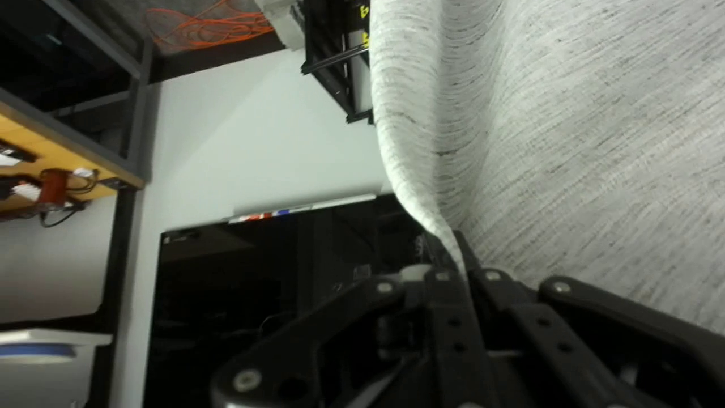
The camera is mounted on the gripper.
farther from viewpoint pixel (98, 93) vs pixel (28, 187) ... pixel (98, 93)
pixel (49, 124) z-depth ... 1.56 m
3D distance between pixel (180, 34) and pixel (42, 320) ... 1.44 m
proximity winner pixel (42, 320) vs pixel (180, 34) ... pixel (42, 320)
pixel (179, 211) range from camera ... 1.83 m
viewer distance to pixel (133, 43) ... 2.04 m
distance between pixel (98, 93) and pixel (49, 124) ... 0.62 m
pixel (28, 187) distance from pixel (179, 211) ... 0.64 m
